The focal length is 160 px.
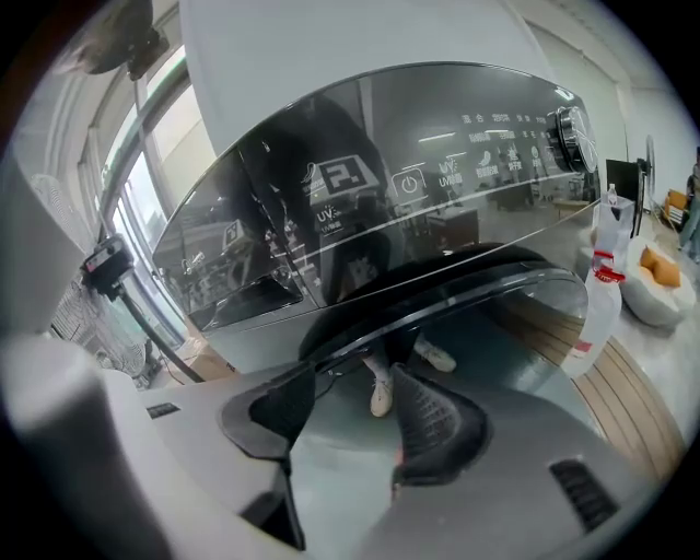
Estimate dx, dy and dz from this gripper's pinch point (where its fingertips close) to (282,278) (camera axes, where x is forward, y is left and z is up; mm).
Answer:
(10, 44, 54)

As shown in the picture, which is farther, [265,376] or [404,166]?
[265,376]

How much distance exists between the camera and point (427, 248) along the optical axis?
0.327 ft

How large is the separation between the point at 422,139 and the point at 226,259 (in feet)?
0.507

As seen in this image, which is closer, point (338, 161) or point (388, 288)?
point (338, 161)

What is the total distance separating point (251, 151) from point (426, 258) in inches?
5.16

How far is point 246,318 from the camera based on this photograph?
0.143 metres

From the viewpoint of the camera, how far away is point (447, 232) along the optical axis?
0.299 ft

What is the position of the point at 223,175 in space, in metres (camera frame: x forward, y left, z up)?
(0.082, 0.084, 0.069)

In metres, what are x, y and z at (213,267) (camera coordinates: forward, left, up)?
(0.117, 0.118, 0.011)

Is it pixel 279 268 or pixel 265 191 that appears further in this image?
pixel 279 268

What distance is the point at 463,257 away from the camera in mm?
97

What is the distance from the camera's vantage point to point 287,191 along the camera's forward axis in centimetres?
8.7

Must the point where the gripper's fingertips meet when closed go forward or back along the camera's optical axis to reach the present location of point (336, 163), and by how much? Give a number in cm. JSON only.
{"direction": "back", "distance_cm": 2.8}

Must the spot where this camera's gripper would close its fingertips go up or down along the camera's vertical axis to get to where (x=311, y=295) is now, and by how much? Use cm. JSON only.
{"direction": "up", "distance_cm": 4.1}

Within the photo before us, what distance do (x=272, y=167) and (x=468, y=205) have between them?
123mm

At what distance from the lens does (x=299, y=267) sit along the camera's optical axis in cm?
11.0

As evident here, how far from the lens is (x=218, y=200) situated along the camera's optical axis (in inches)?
3.54

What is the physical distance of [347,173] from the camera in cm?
8.1

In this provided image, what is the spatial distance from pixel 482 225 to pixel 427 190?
61 millimetres

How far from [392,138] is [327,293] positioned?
10.5 centimetres

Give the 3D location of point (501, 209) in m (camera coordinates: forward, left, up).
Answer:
(0.093, -0.110, 0.052)

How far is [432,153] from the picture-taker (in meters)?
0.071

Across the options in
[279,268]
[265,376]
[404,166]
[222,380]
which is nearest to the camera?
[404,166]

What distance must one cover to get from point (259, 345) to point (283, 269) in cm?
10.8

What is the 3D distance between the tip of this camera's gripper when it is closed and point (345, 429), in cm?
39.1

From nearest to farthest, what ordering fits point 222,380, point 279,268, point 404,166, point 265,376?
point 404,166 → point 279,268 → point 265,376 → point 222,380
